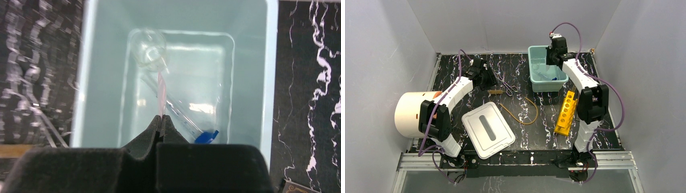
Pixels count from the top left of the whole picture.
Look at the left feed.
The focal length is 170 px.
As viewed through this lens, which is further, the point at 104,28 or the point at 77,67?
the point at 77,67

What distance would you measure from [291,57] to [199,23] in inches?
7.49

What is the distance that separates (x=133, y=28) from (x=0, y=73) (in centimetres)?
31.2

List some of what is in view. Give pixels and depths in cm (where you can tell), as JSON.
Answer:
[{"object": "teal bin", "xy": [86, 80], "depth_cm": 19.7}, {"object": "thin white packet", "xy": [161, 94]}, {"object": "clear glass funnel", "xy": [148, 50]}]

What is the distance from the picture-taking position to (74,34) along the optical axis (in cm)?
35.5

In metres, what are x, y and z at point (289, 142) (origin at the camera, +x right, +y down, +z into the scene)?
(0.214, 0.081, 0.311)

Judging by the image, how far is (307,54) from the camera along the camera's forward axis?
31.7 centimetres

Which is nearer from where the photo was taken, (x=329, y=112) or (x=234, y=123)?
(x=234, y=123)

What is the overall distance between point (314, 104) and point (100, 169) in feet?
1.281

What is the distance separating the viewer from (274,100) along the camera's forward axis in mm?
318

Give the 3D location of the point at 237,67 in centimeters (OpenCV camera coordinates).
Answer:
(10.6, -4.9, 27.6)

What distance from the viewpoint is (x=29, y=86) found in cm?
35.6

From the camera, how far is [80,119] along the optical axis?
19.3 cm

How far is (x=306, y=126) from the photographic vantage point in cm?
31.1

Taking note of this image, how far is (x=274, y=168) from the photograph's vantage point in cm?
31.1

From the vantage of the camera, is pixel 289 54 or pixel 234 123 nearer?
pixel 234 123

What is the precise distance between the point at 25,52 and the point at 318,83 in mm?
579

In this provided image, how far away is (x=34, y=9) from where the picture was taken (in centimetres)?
36.5
